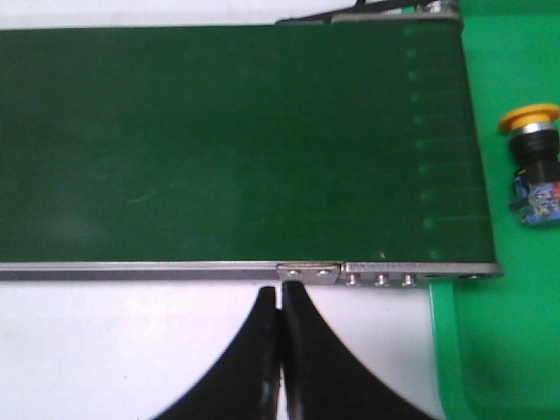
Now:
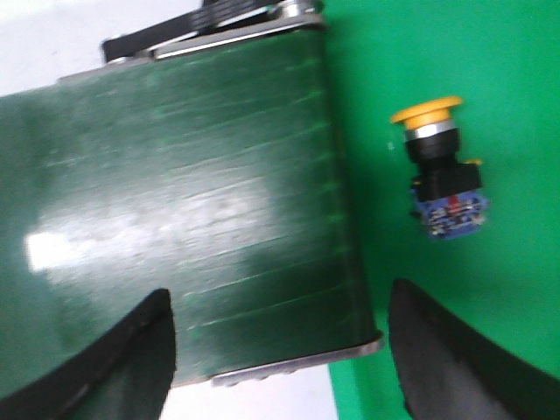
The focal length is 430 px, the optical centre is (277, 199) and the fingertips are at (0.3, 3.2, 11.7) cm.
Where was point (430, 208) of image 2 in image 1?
[536, 190]
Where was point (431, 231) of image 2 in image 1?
[537, 210]
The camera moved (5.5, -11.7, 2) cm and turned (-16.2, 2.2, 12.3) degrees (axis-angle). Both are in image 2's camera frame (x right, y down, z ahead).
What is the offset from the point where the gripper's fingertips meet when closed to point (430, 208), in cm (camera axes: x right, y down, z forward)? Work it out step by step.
In image 1: (536, 190)
Lens distortion: small
Without the rotation = (536, 190) rotated by (16.2, -2.2, -12.3) degrees = (509, 10)
Parallax in y = 10 − 208 = -198 px
Pixels from centre = 10 − 199 = -189 px
Depth = (focal length × move down − pixels from centre × move ahead) ÷ parallax = (430 × (-11.7) − (-189) × 2) ÷ (-198) = (-5031 − (-378)) ÷ (-198) = -4653 ÷ (-198) = 23.5 cm
Right of the camera = (x − centre x) × depth ÷ focal length = (430 − 277) × 23.5 ÷ 430 = 8.4 cm
Down from the camera = (y − centre y) × depth ÷ focal length = (208 − 199) × 23.5 ÷ 430 = 0.5 cm
Offset = (right, down, depth) − fingertips = (8.4, 0.5, 23.5) − (0.3, 3.2, 11.7) = (8.1, -2.7, 11.8) cm
Between the fingers? no
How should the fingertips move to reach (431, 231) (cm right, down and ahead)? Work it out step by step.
In image 1: (537, 210)
Lens distortion: small
Without the rotation = (537, 210) rotated by (16.2, -2.2, -12.3) degrees = (511, 31)
Parallax in y = 31 − 231 = -200 px
Pixels from centre = 31 − 199 = -168 px
Depth = (focal length × move down − pixels from centre × move ahead) ÷ parallax = (430 × (-11.7) − (-168) × 2) ÷ (-200) = (-5031 − (-336)) ÷ (-200) = -4695 ÷ (-200) = 23.5 cm
Right of the camera = (x − centre x) × depth ÷ focal length = (431 − 277) × 23.5 ÷ 430 = 8.4 cm
Down from the camera = (y − centre y) × depth ÷ focal length = (231 − 199) × 23.5 ÷ 430 = 1.7 cm
Offset = (right, down, depth) − fingertips = (8.4, 1.7, 23.5) − (0.3, 3.2, 11.7) = (8.1, -1.5, 11.8) cm
Between the fingers? no
